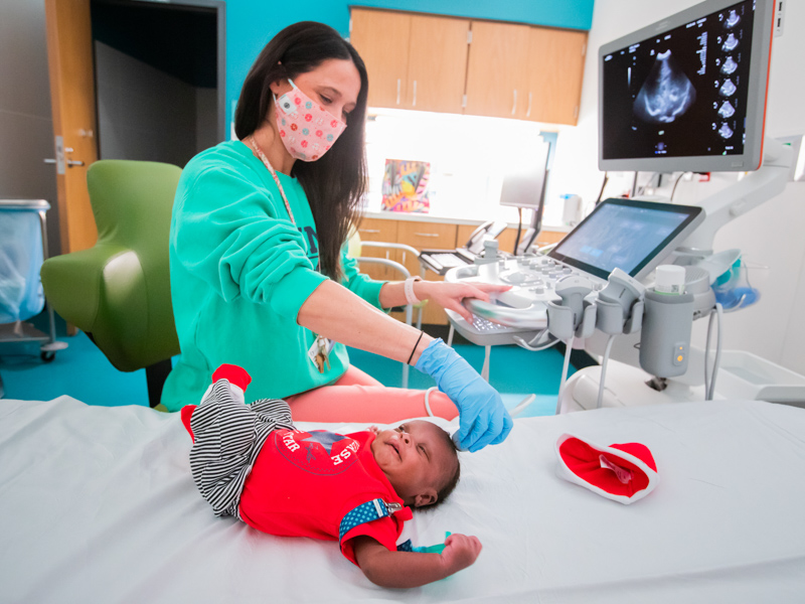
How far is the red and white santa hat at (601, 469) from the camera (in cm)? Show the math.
Endpoints: (556, 463), (658, 477)
Actual span: about 18.4 cm
Span in the image = sqrt((658 - 556)^2 + (477 - 463)^2) = 103 px
Focal length: about 490 px
Depth = focal length * actual span / span in the image = 490 * 18.4 / 103 = 87.5 cm
